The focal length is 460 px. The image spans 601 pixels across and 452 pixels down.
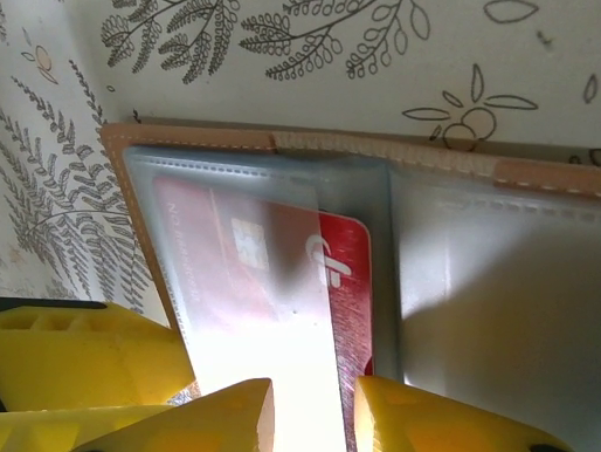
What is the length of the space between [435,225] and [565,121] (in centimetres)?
2.3

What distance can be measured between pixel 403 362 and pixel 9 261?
0.256m

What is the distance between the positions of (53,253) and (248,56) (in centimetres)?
16.6

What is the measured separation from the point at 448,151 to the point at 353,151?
1.7cm

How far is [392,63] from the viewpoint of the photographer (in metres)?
0.072

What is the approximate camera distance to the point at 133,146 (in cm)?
11.0

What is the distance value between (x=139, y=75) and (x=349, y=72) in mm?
61

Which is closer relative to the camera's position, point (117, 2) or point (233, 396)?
point (233, 396)

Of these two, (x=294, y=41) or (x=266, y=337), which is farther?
(x=266, y=337)

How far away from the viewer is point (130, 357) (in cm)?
13.9

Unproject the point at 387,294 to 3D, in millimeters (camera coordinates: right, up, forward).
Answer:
(16, -12, 82)

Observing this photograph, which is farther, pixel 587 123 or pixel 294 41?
pixel 294 41

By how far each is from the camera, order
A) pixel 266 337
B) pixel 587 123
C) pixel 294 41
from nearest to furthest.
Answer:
pixel 587 123 < pixel 294 41 < pixel 266 337

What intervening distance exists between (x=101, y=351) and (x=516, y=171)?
0.124m

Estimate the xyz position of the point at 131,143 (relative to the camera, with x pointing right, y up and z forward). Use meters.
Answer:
(-0.044, 0.022, 0.120)

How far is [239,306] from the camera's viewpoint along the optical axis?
0.105 meters

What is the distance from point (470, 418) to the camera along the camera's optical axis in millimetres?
70

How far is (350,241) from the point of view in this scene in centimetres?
7.6

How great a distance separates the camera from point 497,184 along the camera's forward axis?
0.063 m

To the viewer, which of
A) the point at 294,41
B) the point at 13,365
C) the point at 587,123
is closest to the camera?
the point at 587,123

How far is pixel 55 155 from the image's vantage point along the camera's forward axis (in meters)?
0.162

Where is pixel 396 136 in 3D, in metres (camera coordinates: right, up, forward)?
(0.016, 0.015, 0.077)

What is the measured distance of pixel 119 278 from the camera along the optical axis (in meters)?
0.175
